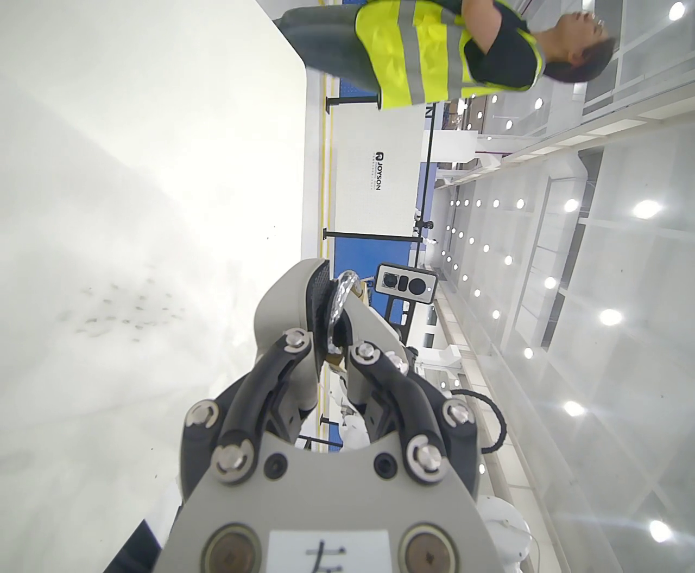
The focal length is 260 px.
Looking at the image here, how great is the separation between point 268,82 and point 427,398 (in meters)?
0.48

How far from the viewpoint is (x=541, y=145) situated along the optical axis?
425.9 cm

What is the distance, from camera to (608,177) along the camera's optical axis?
3.56 metres

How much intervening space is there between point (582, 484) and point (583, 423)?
92.5 centimetres

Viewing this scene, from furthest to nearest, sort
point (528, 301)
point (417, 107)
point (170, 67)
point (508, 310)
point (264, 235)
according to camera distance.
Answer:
point (508, 310), point (528, 301), point (417, 107), point (264, 235), point (170, 67)

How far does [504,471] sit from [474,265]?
4.71 meters

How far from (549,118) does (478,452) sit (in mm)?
6264

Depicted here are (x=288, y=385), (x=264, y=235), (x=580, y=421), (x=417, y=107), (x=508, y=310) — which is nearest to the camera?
(x=288, y=385)

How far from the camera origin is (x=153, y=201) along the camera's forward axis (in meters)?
0.23

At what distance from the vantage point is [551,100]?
13.724 ft

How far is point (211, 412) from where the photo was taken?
0.243ft

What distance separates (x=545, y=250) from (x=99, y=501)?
6268 millimetres

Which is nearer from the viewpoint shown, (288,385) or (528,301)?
(288,385)

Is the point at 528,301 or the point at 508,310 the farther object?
the point at 508,310

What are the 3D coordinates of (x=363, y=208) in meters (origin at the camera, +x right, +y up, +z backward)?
(0.280, 0.847, -2.822)

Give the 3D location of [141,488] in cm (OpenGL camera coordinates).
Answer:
(-21.2, -21.8, -26.0)

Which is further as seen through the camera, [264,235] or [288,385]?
[264,235]

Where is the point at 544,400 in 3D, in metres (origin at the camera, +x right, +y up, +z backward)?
(3.772, -2.075, -4.527)

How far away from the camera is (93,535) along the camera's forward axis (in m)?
0.20

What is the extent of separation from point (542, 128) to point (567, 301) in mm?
3144

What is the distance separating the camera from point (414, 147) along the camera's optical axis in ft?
8.31

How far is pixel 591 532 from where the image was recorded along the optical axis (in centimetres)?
324.3

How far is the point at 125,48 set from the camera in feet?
0.58
